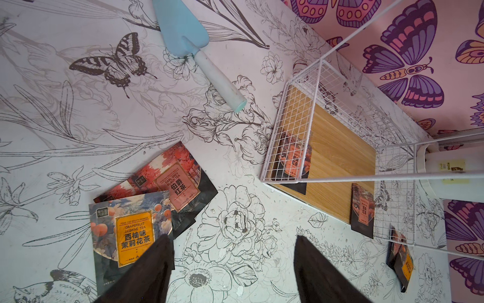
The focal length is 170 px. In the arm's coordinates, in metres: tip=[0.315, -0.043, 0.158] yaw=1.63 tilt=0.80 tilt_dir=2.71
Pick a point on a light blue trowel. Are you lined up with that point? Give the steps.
Light blue trowel: pixel (184, 33)
Going straight down, the gripper lands at: (185, 213)
Error right in the picture ≈ -0.018 m
Error up in the picture ≈ 0.250 m
Picture right, in the arm's axes = (cos(yaw), sin(yaw)) = (cos(1.63), sin(1.63)) = (-0.059, 0.998)
Picture up, in the arm's axes = (-sin(yaw), cos(yaw)) = (-0.998, -0.059)
Move = error right × picture right + error up × picture up = -0.018 × (-0.059, 0.998) + 0.250 × (-0.998, -0.059) = (-0.248, -0.033) m
Goal = tip + move = (0.315, -0.043) + (-0.248, -0.033) = (0.067, -0.076) m
Distance to move = √((-0.248)² + (-0.033)²) = 0.250 m
Lined up (within 0.02 m)? 0.250 ≥ 0.02, so no
